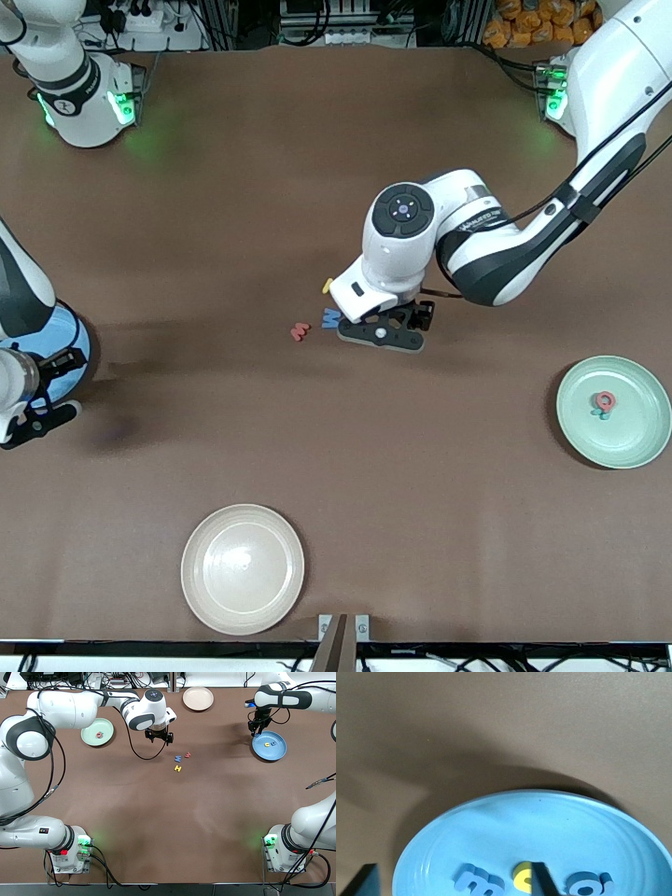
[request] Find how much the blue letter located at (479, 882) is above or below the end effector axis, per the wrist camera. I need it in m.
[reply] 0.037 m down.
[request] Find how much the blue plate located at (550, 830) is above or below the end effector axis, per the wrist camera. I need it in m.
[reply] 0.008 m up.
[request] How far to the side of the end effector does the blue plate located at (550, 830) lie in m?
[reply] 0.063 m to the right.
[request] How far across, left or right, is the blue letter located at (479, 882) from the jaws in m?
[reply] 0.015 m to the right.
